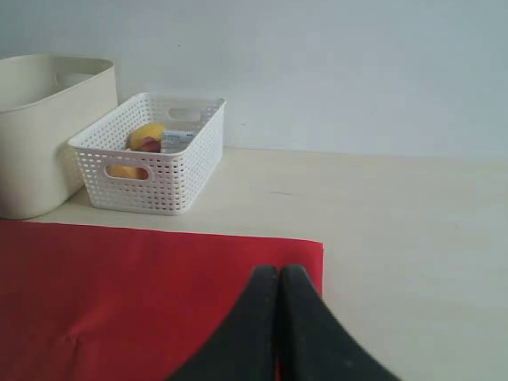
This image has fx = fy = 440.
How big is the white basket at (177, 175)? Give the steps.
Real size ≈ 20.9 cm
Edge pixels: (70, 146), (219, 159)
Size in pixels = √((219 − 70)² + (159 − 146)²) = 150 px
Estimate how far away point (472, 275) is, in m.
0.458
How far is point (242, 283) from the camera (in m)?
0.424
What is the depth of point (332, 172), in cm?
65.2
